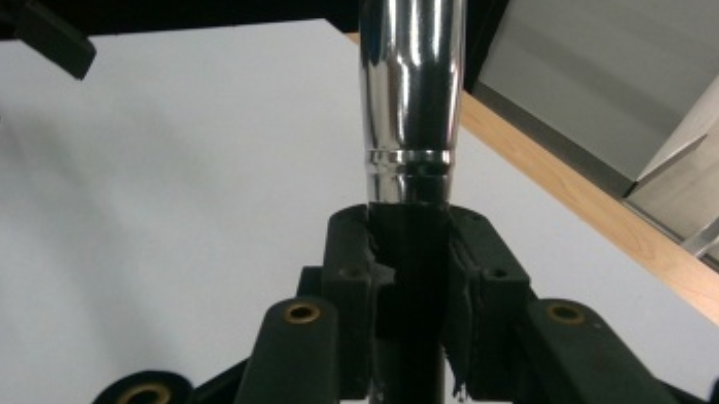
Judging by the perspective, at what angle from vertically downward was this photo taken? Around 49°
